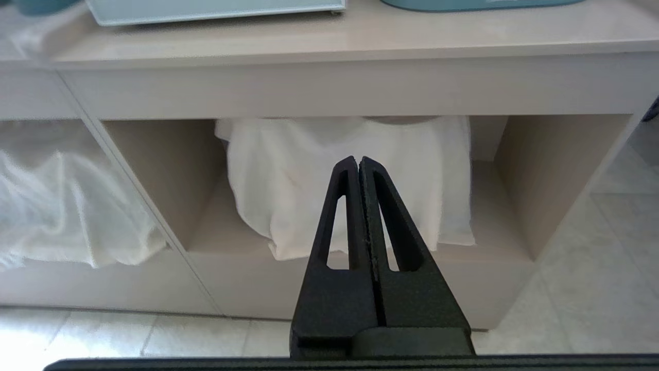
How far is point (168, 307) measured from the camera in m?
1.072

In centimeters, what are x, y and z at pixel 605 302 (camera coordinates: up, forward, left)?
(-38.5, 110.3, -90.6)

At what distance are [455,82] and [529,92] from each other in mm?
102

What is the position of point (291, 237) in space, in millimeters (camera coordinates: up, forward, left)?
(-119, 779, 92)

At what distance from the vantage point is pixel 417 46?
41.8 cm

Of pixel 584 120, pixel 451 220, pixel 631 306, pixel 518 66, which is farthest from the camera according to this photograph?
pixel 631 306

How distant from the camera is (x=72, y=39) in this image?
1.634 ft

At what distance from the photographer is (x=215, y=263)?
2.770 feet

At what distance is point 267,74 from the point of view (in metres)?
0.455

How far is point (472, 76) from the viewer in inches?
17.21

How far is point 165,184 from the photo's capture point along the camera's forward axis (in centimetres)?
73.7

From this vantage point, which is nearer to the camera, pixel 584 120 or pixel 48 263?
pixel 584 120

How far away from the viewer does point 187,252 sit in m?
0.823

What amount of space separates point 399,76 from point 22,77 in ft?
1.796

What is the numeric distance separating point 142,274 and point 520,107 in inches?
38.13

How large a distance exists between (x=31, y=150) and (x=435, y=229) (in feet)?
3.174

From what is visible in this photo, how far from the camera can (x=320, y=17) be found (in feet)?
1.647

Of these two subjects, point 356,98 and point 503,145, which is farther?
point 503,145

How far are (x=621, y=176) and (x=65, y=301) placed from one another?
2.205m

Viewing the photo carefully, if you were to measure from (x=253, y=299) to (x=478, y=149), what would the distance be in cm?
77.3

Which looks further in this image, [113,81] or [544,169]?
[544,169]

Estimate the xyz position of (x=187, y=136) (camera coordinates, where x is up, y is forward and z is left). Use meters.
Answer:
(0.120, 0.822, 0.350)

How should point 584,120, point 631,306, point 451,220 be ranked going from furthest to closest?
point 631,306
point 451,220
point 584,120
